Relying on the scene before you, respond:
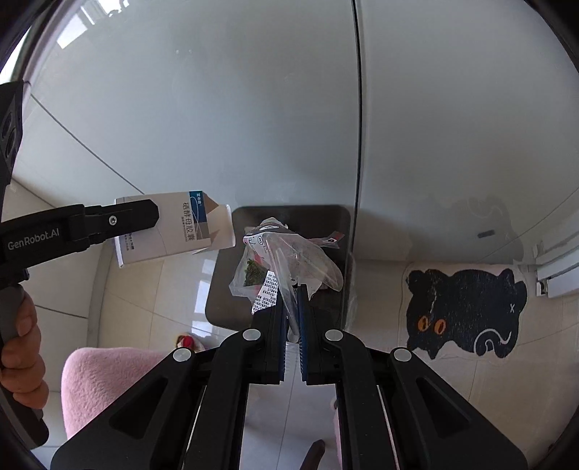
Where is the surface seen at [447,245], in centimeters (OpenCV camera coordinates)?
(34.7, 1.7, 39.7)

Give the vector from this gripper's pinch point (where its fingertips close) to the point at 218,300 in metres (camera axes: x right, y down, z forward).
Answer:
(-0.104, 0.055, 0.174)

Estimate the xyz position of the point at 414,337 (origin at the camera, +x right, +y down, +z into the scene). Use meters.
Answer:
(0.366, 0.290, 0.524)

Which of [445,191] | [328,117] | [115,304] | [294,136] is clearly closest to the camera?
[328,117]

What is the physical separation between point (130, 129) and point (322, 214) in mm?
295

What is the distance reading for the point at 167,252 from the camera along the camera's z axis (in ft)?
0.452

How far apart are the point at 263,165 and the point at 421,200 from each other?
0.215 meters

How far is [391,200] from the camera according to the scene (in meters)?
0.281

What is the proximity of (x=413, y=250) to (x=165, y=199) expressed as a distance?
498 mm

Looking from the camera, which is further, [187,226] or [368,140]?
[368,140]

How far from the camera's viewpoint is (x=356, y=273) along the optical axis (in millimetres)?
629

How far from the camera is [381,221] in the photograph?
345 mm

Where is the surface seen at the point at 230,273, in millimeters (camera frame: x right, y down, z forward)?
(-89, 54, 327)

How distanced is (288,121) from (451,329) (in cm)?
69.8

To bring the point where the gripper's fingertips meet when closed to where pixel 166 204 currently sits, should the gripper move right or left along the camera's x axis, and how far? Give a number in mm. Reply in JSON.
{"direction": "left", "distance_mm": 87}

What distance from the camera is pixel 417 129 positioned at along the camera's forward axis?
158 millimetres

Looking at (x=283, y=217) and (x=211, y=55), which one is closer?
(x=211, y=55)

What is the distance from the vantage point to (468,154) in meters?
0.162

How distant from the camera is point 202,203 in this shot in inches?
6.32

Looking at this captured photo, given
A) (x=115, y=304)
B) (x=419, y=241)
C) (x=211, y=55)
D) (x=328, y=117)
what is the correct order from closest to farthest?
1. (x=211, y=55)
2. (x=328, y=117)
3. (x=419, y=241)
4. (x=115, y=304)

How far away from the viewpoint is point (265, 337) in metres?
0.077

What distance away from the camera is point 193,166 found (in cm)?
26.8

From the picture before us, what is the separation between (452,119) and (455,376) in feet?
2.348

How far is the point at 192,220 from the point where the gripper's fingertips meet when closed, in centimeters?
9.0

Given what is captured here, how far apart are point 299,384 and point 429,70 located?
28.40 inches

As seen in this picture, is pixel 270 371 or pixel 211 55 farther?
pixel 211 55

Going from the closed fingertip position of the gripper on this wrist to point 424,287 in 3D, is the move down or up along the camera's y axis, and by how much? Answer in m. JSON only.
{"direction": "down", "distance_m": 0.112}
